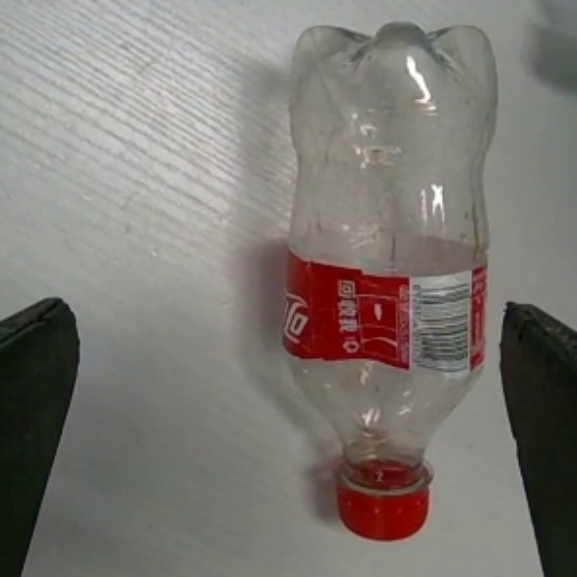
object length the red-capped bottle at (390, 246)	158 millimetres
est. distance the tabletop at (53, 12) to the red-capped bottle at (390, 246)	124 millimetres
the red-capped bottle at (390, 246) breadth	59 millimetres
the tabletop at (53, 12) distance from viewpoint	232 millimetres
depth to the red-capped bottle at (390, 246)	212 millimetres
